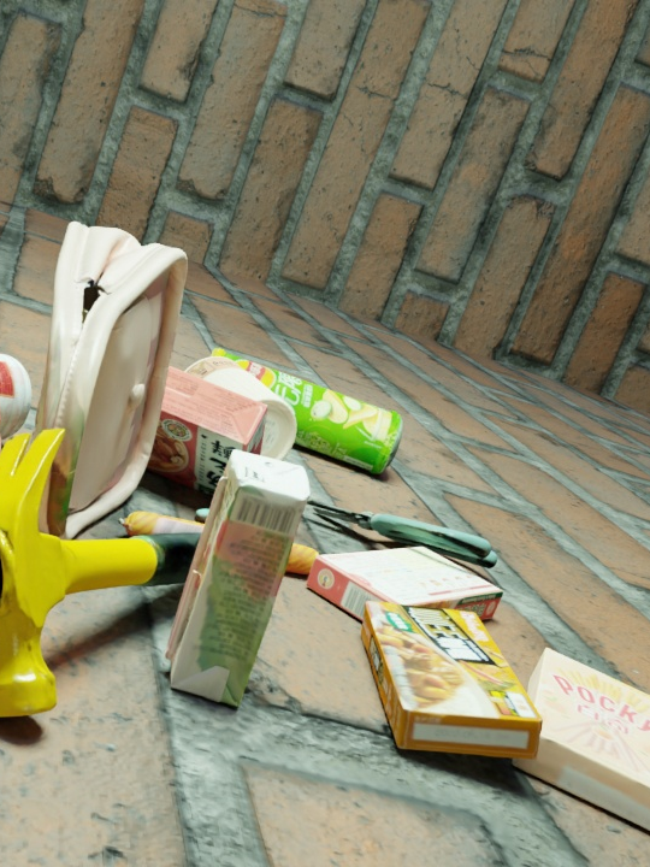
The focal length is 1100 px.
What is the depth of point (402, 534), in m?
0.928
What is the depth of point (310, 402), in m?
1.152
